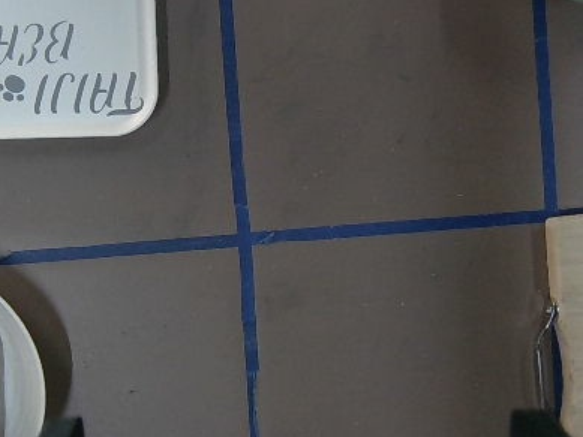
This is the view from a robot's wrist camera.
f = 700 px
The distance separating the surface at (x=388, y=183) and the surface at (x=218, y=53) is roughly 164 mm.
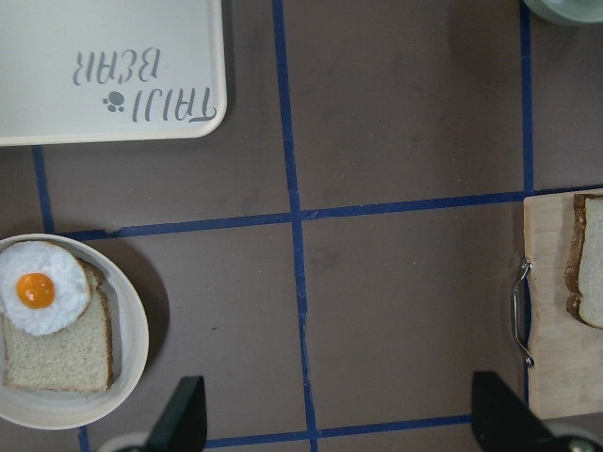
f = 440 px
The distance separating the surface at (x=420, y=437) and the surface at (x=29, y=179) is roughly 491 mm.
